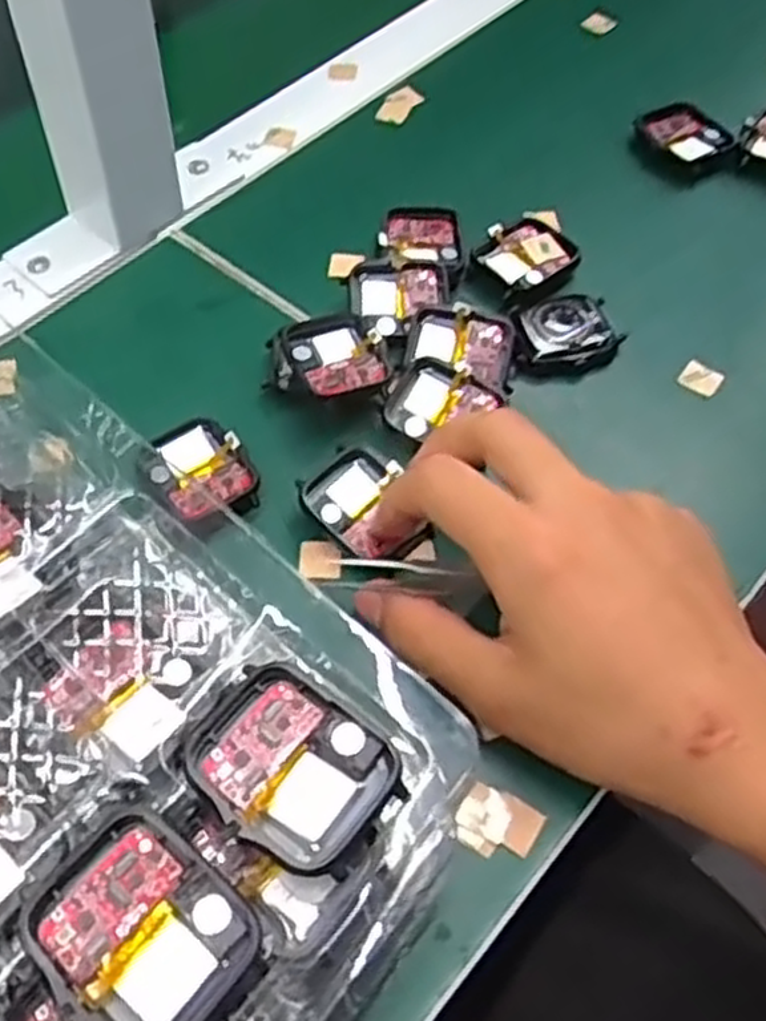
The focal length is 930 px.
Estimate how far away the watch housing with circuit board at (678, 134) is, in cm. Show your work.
Edge pixels: (634, 122), (735, 146)
True size ≈ 5.2 cm
Size in pixels = √((735 - 634)² + (146 - 122)²) = 104 px
Distance from the camera = focal length × true size / size in pixels = 930 × 5.2 / 104 = 46.5 cm
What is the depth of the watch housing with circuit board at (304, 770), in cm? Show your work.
Edge pixels: (214, 710), (363, 830)
True size ≈ 4.4 cm
Size in pixels = √((363 - 214)² + (830 - 710)²) = 191 px
Distance from the camera = focal length × true size / size in pixels = 930 × 4.4 / 191 = 21.4 cm
